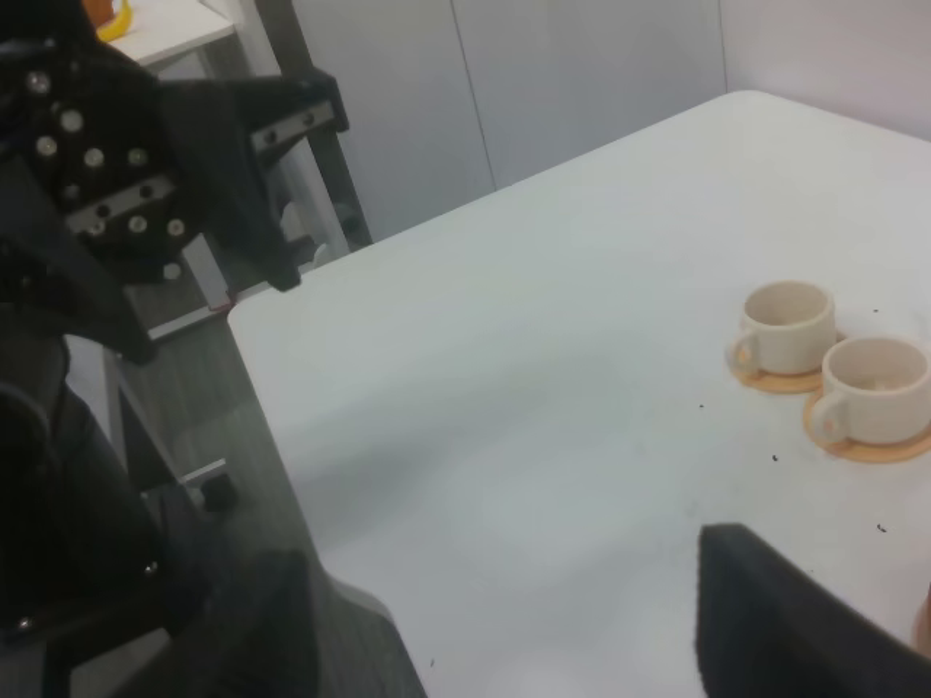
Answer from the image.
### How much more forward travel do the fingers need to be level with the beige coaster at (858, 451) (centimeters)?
29.9 centimeters along the approach axis.

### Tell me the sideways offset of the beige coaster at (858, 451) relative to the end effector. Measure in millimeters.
Roughly 207 millimeters right for the beige coaster at (858, 451).

